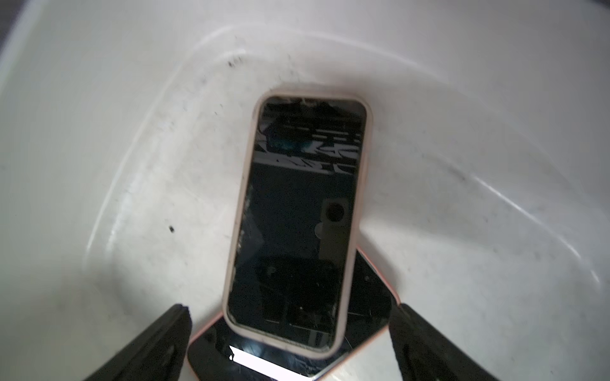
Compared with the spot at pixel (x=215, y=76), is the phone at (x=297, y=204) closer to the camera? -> Yes
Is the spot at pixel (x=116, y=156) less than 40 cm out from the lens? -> Yes
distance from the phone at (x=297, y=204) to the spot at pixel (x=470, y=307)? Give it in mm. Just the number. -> 124
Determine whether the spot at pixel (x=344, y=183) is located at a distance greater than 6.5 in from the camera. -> No
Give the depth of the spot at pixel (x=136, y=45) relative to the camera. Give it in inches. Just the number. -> 5.1
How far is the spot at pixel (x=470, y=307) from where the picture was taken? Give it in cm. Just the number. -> 13.4
